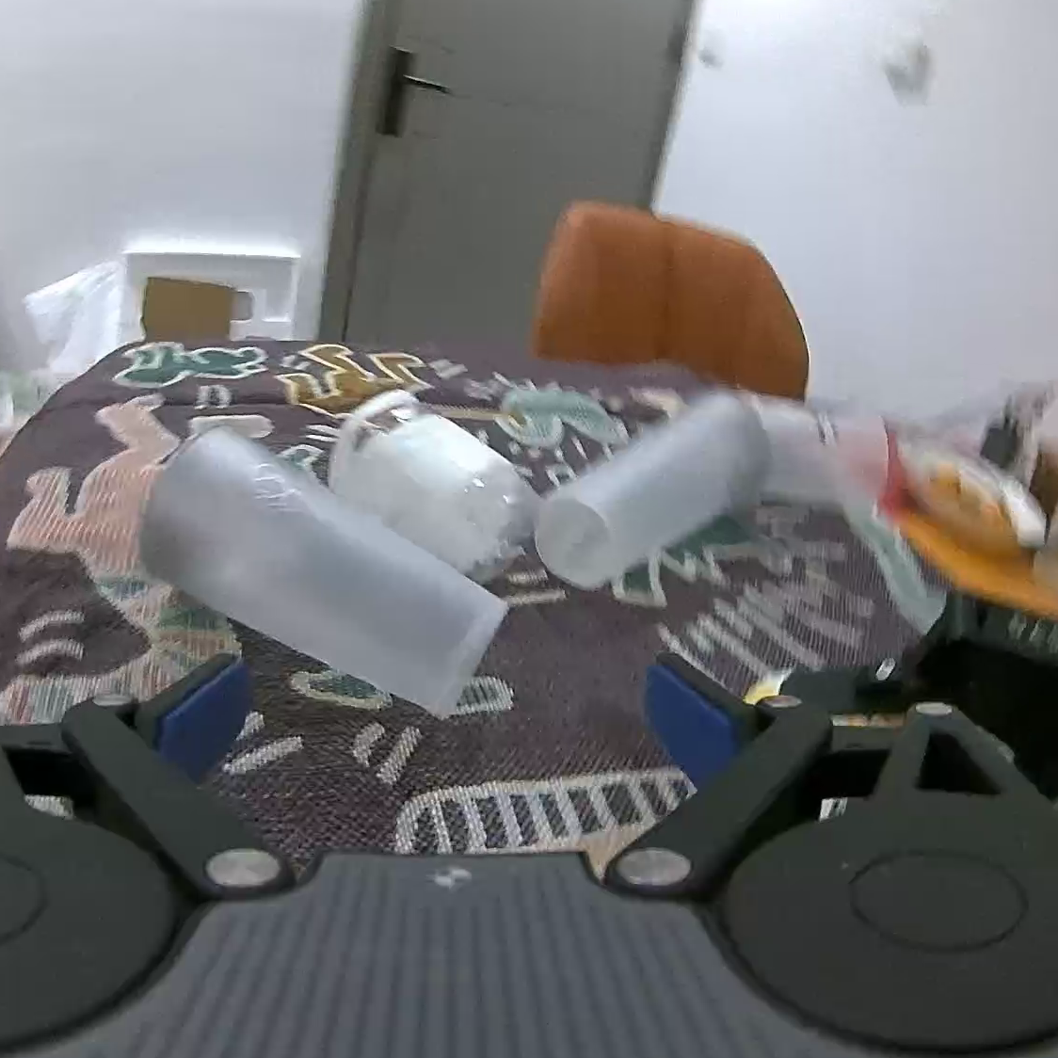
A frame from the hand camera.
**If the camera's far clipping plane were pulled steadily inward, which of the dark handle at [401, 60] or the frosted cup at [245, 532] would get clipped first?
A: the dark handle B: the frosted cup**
A

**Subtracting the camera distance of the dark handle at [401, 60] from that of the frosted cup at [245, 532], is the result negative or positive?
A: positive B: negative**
B

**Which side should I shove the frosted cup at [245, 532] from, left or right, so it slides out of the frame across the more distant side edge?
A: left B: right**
A

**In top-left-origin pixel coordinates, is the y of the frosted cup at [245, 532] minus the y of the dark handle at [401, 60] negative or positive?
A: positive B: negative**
A

